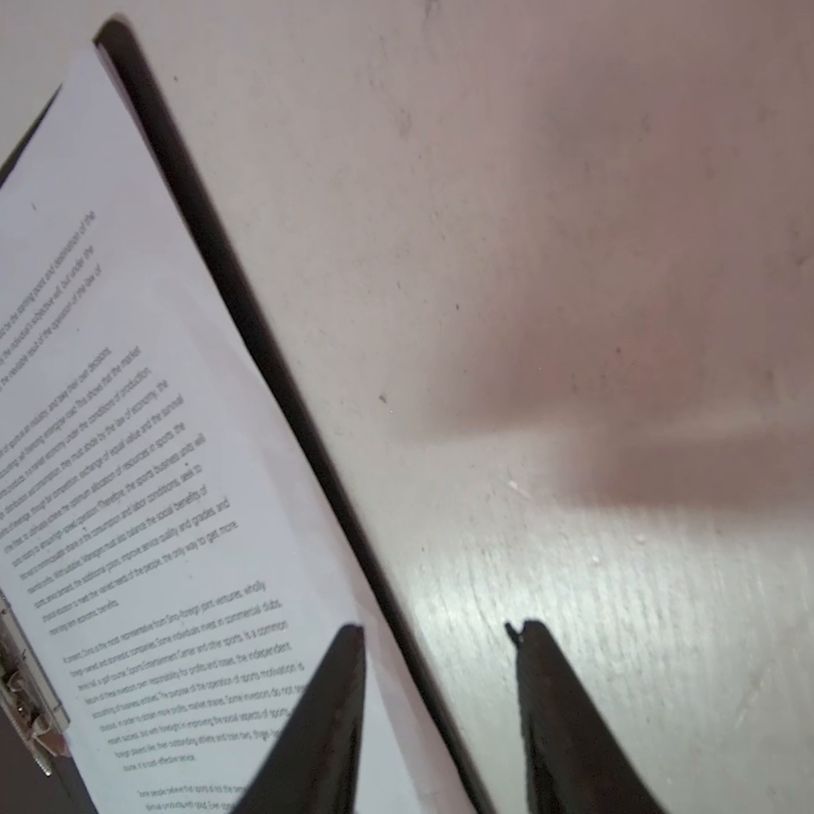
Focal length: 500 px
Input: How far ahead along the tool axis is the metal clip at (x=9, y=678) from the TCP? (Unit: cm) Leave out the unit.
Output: 10.1
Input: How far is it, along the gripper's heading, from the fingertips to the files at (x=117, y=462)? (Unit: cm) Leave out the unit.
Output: 8.4
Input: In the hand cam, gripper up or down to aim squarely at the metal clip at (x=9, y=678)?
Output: down
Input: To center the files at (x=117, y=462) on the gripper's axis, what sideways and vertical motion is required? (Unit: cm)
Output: left: 11.2, down: 2.2
